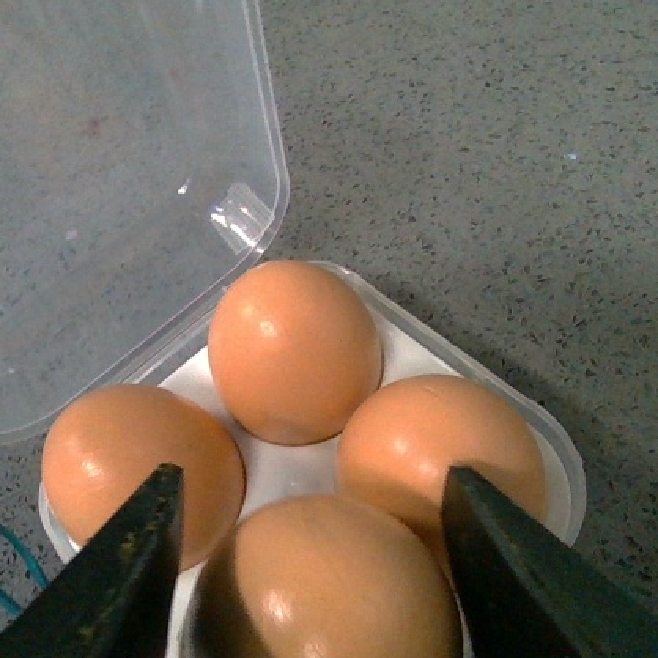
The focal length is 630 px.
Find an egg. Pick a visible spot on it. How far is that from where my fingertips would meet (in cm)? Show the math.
Where the fingertips would meet: at (302, 484), depth: about 10.0 cm
Egg: at (110, 438), depth: about 12.4 cm
Ahead = object depth - fingertip depth = 12.4 - 10.0 = 2.4 cm
Right of the fingertips: about -3.6 cm
Down from the fingertips: about -0.4 cm
Distance = sqrt(ahead^2 + right^2 + down^2) = sqrt(2.4^2 + (-3.6)^2 + (-0.4)^2) = 4.3 cm
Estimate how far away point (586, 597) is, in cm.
7.0
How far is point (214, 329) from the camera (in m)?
0.140
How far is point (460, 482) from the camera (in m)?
0.093
